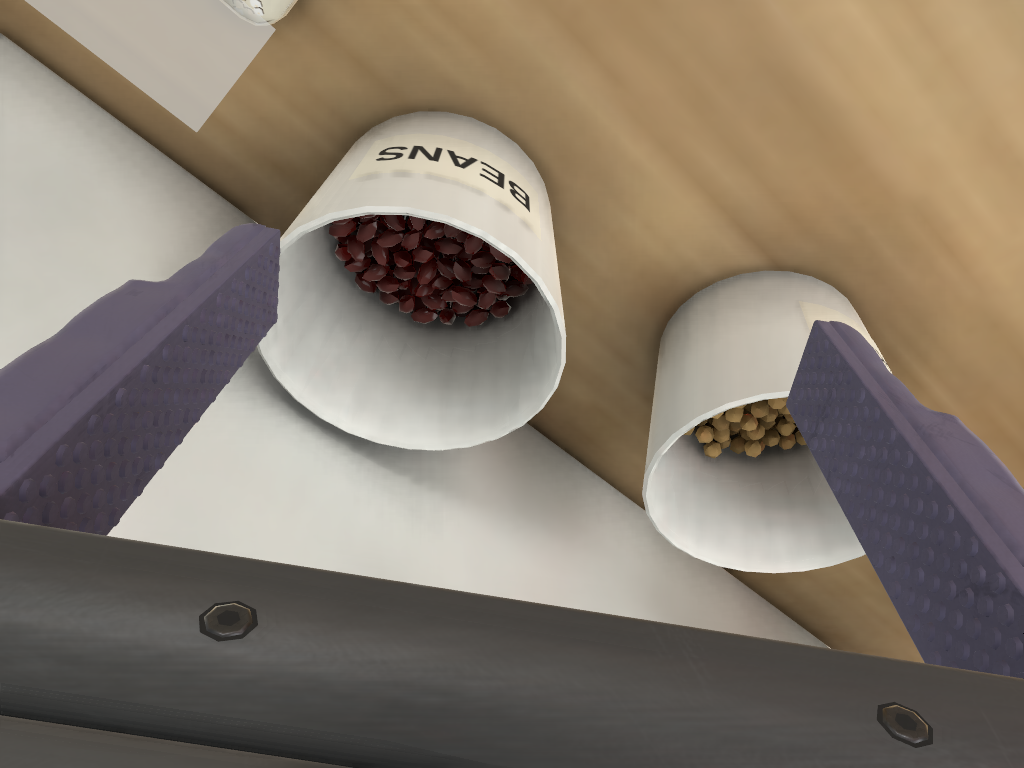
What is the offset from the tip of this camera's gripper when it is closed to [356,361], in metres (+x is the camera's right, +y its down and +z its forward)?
(-0.071, 0.006, 0.142)

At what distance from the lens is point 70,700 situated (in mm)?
62

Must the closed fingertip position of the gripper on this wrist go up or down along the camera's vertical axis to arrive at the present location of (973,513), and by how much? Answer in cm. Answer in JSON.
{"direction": "down", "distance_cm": 3.6}

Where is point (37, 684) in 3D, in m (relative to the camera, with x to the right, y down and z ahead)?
(-0.035, 0.022, 0.063)

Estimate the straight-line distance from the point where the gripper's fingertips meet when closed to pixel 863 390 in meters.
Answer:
0.075

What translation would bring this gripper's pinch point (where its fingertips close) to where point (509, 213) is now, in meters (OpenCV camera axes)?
(-0.008, -0.042, 0.077)

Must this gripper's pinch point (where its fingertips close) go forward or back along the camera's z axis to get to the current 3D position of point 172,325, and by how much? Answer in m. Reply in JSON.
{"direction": "back", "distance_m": 0.063}

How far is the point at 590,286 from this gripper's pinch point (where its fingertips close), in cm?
17.6

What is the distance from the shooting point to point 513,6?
0.980 ft

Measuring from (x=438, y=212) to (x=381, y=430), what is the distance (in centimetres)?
10.8

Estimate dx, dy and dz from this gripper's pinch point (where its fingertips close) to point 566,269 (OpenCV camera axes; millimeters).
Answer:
(17, -35, 167)

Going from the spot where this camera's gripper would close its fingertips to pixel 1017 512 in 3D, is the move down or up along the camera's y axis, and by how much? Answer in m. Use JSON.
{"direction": "down", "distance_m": 0.036}

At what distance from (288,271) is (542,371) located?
0.101 metres

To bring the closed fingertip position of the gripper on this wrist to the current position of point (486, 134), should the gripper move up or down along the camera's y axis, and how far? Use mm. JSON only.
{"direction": "up", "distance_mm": 79}

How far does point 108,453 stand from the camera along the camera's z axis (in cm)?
12.4

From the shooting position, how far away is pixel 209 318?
0.525 ft

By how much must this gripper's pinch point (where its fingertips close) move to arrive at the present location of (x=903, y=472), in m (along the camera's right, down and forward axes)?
(0.062, 0.032, -0.057)

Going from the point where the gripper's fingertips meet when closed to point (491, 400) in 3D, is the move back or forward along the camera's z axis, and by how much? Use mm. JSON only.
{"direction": "forward", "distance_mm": 131}

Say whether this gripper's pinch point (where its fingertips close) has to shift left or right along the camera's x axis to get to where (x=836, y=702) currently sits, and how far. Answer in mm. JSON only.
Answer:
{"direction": "right", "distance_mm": 21}

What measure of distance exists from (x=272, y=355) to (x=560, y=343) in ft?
0.349
